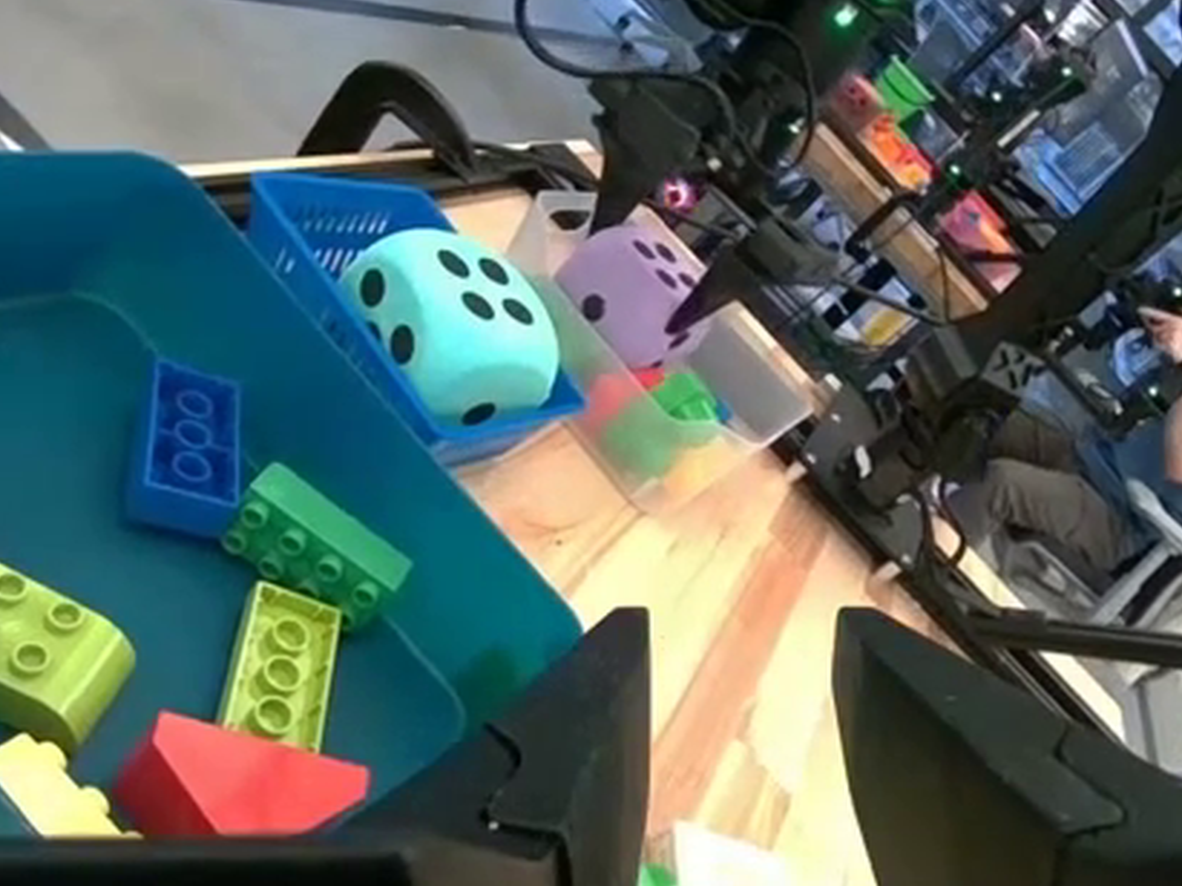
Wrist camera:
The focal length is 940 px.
**Question:** Suppose the planner flips the frame vertically. Which side, left or right, holds the green brick seen at [297, 536]?
**Answer:** Left.

**Question:** If each half of the frame held a separate inventory, which half's inventory, right or left, would contain the blue basket seen at [323, 220]?
**Answer:** Left.

